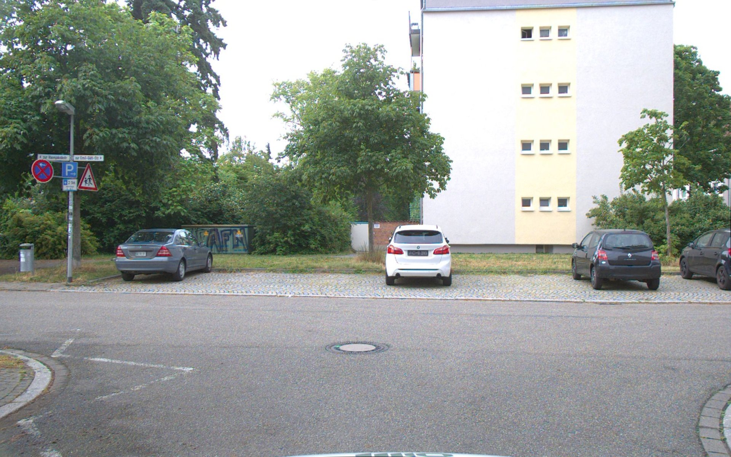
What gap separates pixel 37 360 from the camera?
686 cm

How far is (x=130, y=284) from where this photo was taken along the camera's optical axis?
16479mm

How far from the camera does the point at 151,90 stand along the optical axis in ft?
62.3

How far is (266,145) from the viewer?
223ft

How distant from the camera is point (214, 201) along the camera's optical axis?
106ft

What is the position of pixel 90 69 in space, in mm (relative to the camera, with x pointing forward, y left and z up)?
(17466, 7999, 4190)

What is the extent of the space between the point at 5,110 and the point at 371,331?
13143mm

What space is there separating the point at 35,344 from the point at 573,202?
27.7m

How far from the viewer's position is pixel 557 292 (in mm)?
14981

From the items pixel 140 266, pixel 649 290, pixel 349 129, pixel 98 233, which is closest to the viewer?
pixel 649 290

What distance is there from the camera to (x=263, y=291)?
15080 millimetres

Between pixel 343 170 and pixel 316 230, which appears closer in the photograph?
pixel 343 170

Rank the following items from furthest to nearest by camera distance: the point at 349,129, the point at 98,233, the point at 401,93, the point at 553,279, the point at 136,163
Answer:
1. the point at 98,233
2. the point at 401,93
3. the point at 349,129
4. the point at 136,163
5. the point at 553,279

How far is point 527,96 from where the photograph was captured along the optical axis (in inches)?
1246

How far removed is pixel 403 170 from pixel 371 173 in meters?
2.82

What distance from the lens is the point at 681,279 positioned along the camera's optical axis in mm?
17441

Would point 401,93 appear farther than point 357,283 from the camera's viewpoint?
Yes

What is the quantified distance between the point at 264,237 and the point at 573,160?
625 inches

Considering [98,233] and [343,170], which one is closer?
[343,170]

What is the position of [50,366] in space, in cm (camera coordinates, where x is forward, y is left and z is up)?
(645, 337, -142)

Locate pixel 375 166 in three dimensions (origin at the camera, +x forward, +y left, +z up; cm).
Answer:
(2124, -13, 190)

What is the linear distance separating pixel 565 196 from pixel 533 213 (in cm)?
181

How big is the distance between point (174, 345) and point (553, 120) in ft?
89.1
